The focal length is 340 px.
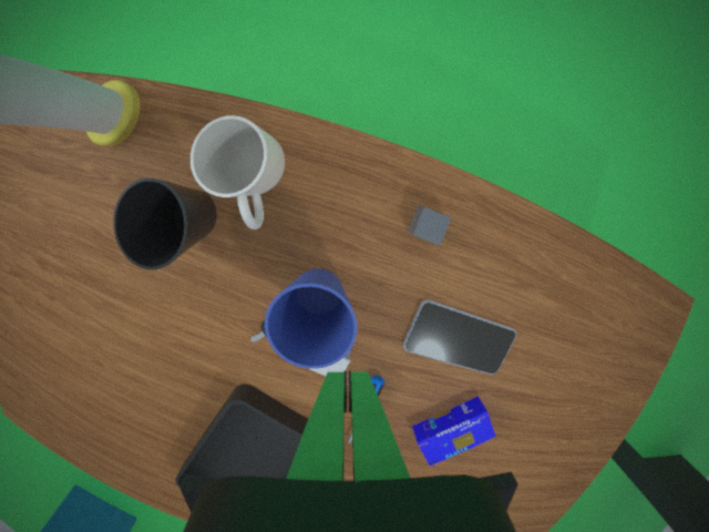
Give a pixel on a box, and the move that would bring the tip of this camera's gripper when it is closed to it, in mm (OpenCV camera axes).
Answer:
(453, 431), offset (141, 180, 277)

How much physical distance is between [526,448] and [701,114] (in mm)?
1847

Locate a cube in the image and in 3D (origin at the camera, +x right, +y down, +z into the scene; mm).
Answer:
(429, 225), at (82, -44, 364)

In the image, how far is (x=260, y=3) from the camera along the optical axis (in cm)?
83.6

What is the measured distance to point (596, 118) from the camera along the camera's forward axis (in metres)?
0.943

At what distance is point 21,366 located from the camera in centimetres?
42.9

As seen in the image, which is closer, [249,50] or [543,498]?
[543,498]

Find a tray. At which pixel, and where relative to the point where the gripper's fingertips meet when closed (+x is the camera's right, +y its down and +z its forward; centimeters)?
[247, 438], offset (-16.1, 21.4, 31.3)

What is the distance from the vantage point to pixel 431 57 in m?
0.898

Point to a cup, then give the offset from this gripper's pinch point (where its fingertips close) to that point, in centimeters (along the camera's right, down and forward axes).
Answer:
[311,320], offset (-4.7, 1.4, 25.1)

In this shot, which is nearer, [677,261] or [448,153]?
[448,153]

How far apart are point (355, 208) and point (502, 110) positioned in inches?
33.31

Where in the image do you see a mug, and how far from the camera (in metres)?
(237, 163), 0.370 metres

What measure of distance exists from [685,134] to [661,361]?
1.308 meters

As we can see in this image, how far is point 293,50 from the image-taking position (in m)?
0.882

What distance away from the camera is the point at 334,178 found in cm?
38.2

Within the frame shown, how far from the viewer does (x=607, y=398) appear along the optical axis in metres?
0.477

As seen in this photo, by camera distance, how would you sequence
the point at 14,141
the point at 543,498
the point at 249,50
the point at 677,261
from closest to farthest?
the point at 14,141 → the point at 543,498 → the point at 249,50 → the point at 677,261

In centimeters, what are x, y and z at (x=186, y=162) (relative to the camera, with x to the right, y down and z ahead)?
(-20.7, -12.8, 37.0)

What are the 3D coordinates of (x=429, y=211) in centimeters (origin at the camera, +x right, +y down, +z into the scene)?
(8.2, -6.0, 36.0)

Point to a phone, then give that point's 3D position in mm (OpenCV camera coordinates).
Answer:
(459,337), at (137, 94, 423)

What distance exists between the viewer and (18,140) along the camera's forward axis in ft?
1.113

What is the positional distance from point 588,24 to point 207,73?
4.647 ft
